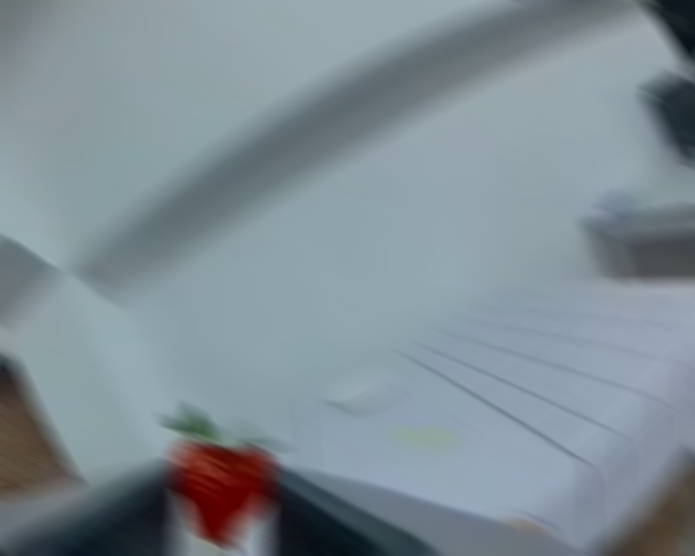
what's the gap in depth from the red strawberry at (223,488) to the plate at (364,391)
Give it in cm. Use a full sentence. The additional distance from the camera to the plate at (364,391), beyond the red strawberry at (223,488), is 65.6 cm.
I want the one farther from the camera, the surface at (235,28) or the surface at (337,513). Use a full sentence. As for the surface at (235,28) and the surface at (337,513), the farther away is the surface at (235,28).
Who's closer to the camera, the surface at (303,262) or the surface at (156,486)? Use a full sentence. When the surface at (303,262) and the surface at (156,486) are compared by distance to the camera, the closer is the surface at (156,486).
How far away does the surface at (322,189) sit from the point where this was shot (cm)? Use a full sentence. The surface at (322,189) appears at a camera distance of 93.9 cm.
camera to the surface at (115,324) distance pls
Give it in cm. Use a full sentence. From the lens, the surface at (115,324) is about 81.0 cm away.
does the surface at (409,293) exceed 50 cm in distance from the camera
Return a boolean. True
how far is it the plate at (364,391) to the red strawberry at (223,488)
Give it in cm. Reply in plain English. Straight-line distance, the plate at (364,391) to the red strawberry at (223,488): 68.9 cm.
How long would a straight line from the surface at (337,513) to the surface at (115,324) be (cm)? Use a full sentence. The segment joining the surface at (337,513) and the surface at (115,324) has a length of 104.6 cm.
